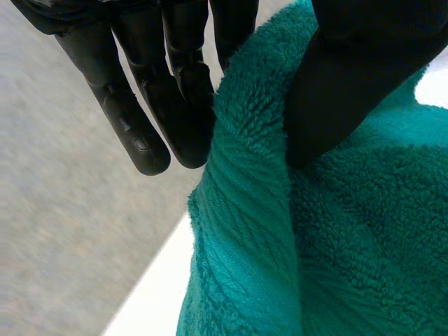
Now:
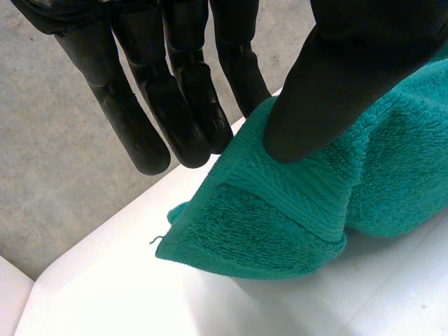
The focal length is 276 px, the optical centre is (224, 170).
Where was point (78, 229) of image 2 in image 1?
[96, 325]
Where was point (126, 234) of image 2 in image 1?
[142, 323]
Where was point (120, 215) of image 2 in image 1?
[133, 297]
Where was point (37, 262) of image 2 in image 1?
out of view
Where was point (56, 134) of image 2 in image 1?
[45, 240]
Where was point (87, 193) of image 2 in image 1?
[94, 286]
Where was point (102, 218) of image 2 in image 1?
[116, 304]
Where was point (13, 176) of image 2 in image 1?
[14, 297]
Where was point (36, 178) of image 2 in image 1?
[37, 290]
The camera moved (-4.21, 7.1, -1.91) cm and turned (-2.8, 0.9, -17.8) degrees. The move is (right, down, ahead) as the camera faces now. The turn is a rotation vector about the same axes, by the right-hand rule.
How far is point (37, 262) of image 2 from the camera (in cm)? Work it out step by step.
Same point in image 1: out of view, so can't triangulate
Depth by eye ≈ 59.3 cm
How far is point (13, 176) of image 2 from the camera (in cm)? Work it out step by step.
Same point in image 1: (14, 297)
Lens distortion: small
With the camera's turn undone = (14, 297) rotated by (2.8, -0.9, 17.8) degrees = (-16, 213)
Disparity in y = 213 − 176 = 37 px
Pixels from centre = 213 − 170 = 43 px
Depth = (focal length × move down − pixels from centre × move ahead) ÷ disparity = (276 × 7.1 − 43 × (-1.91)) ÷ 37 = (1959.6 − (-82.13)) ÷ 37 = 2041.73 ÷ 37 = 55.2 cm
